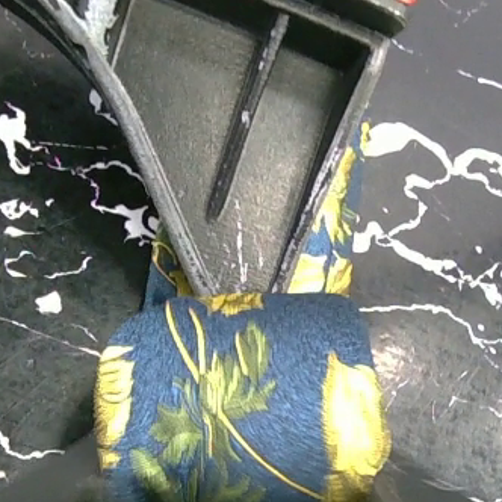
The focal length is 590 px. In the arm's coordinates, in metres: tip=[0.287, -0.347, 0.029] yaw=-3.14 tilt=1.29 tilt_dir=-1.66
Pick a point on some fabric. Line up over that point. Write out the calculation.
Fabric: at (242, 431)
Where the gripper would land: (248, 411)
Gap right in the picture ≈ -0.015 m
Gap up in the picture ≈ -0.017 m
Picture right, in the arm's axes = (cos(yaw), sin(yaw)) = (cos(-3.14), sin(-3.14)) = (-1.000, -0.002)
Picture up, in the arm's axes = (-sin(yaw), cos(yaw)) = (0.002, -1.000)
Move = gap right × picture right + gap up × picture up = -0.015 × (-1.000, -0.002) + (-0.017) × (0.002, -1.000) = (0.015, 0.017) m
Target = tip + move = (0.287, -0.347) + (0.015, 0.017) = (0.302, -0.330) m
Distance to move = √(0.015² + 0.017²) = 0.023 m
Already lined up (within 0.02 m)? 0.023 ≥ 0.02, so no
